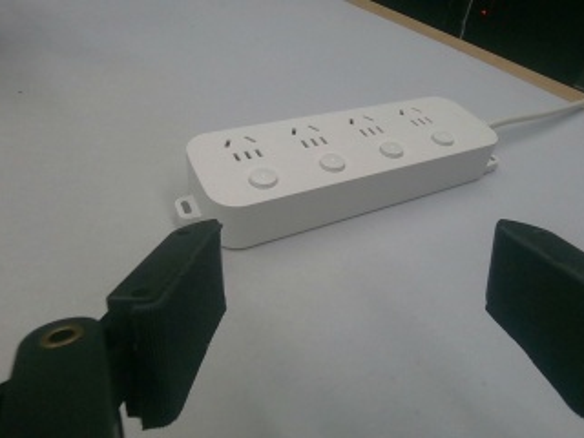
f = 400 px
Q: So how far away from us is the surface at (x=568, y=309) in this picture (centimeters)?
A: 7.1 cm
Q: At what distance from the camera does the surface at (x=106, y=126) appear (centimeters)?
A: 28.5 cm
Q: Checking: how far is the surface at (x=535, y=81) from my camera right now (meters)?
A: 0.419 m
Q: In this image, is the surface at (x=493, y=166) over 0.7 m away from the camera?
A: nope
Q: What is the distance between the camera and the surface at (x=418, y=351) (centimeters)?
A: 18.1 cm
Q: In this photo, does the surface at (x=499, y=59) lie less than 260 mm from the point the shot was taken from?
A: nope
